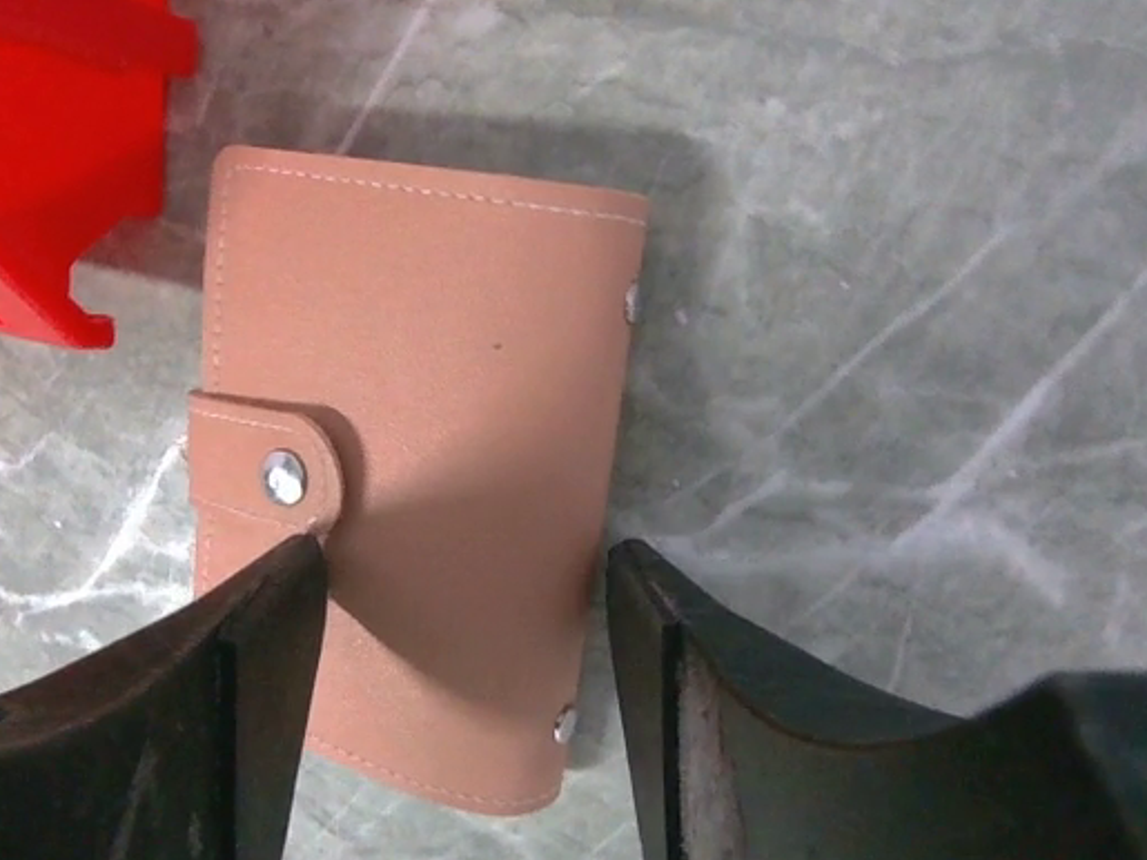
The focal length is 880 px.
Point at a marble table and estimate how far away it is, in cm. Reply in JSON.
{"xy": [885, 252], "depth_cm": 12.8}
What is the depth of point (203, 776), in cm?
9.1
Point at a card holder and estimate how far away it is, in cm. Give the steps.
Pixel: (419, 455)
Endpoints: (360, 771), (433, 167)
Size in pixels = √((433 - 360)² + (771 - 167)²) = 608 px
Real size ≈ 10.3 cm
Distance from the camera = focal length × real size / size in pixels = 880 × 10.3 / 608 = 14.9 cm
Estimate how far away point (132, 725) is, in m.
0.075
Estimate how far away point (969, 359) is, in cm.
12.6
